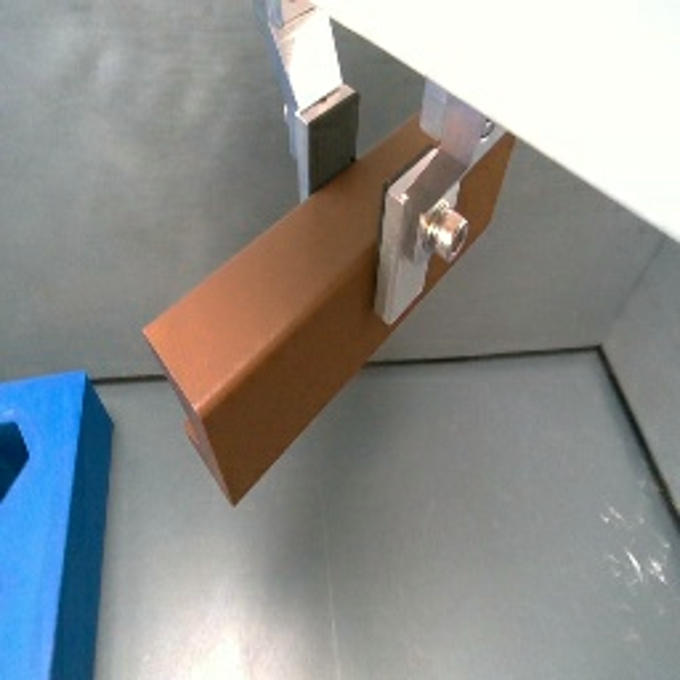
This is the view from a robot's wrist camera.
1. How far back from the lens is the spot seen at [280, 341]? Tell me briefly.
The camera is 11.9cm from the spot seen at [280, 341].
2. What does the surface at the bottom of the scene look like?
It is a smooth, grey, slightly shiny surface with some light reflecting off it.
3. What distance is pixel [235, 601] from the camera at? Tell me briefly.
25.1cm or so.
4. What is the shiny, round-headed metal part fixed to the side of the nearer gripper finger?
It is a metal bolt or screw.
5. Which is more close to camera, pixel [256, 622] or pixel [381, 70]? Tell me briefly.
Pixel [256, 622] sits closer.
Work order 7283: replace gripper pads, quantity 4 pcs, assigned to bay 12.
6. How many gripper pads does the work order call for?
4 pcs
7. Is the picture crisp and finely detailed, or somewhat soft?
The picture is somewhat soft, with limited fine detail.
